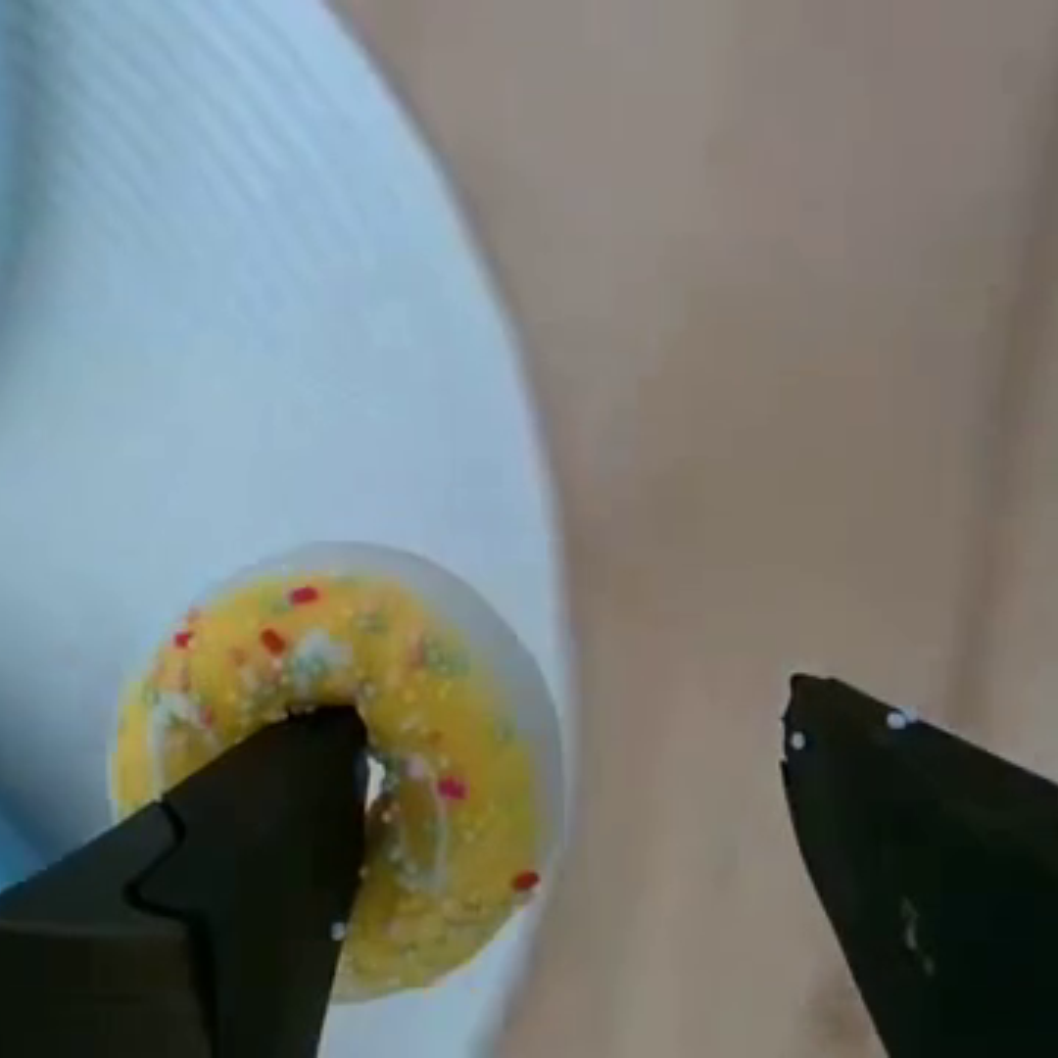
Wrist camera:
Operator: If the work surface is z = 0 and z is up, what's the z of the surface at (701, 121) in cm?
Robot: 0.0
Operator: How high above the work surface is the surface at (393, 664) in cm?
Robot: 8.8
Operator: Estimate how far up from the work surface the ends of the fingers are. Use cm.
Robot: 7.2
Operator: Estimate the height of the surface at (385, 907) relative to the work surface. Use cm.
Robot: 9.1
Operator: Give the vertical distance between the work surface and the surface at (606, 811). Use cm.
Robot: 0.0
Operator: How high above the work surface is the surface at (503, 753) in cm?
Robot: 8.5
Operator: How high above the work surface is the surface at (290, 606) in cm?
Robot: 8.8
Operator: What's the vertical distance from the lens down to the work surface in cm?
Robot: 17.4
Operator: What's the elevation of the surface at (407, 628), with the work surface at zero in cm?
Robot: 8.6
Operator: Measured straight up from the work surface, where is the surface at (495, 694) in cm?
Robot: 8.3
